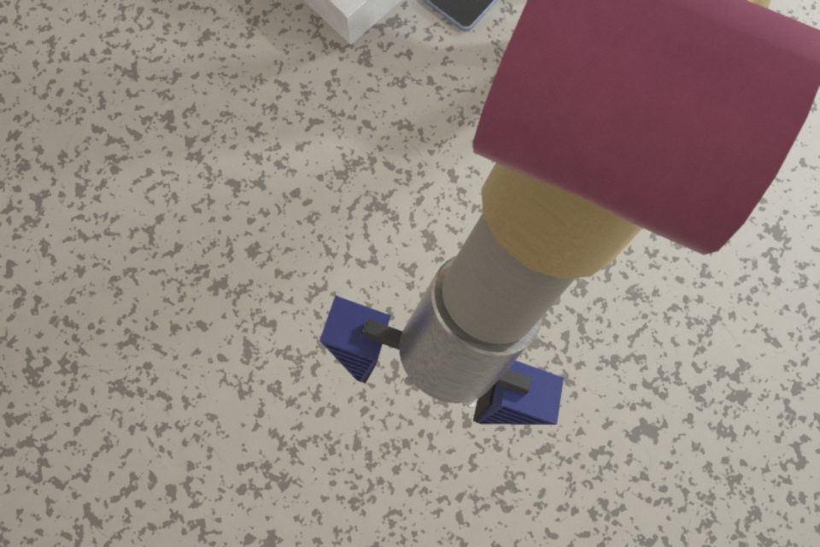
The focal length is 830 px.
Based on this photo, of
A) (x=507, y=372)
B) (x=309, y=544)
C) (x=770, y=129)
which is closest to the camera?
(x=770, y=129)

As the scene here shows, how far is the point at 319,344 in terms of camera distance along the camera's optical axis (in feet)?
2.840

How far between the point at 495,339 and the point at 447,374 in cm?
3.9

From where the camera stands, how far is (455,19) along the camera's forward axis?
0.948 metres

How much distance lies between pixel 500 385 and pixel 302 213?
0.501 m

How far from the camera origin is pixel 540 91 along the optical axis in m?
0.244

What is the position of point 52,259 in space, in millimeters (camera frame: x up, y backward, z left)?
(15, -887, 382)

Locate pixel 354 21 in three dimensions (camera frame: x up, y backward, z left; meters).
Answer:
(0.276, -0.911, 0.061)

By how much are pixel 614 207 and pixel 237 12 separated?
791 millimetres

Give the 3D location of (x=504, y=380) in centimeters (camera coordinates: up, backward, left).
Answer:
(-5.7, -44.0, -5.0)

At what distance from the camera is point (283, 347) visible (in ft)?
2.837

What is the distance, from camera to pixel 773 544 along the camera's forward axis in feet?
2.688

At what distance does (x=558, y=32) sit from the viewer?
0.781 feet

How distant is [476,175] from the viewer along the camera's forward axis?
2.989 ft

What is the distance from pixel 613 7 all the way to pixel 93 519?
76.3 centimetres

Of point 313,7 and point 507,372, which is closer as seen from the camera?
point 507,372

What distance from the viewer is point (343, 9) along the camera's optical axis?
894mm

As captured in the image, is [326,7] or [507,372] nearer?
[507,372]

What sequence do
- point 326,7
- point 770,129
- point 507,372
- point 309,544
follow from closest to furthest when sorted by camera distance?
point 770,129
point 507,372
point 309,544
point 326,7

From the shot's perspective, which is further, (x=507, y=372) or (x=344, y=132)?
(x=344, y=132)

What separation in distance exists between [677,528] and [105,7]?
2.770 ft

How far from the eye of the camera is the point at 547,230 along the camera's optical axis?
294 millimetres

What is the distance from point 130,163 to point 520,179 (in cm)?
71.6
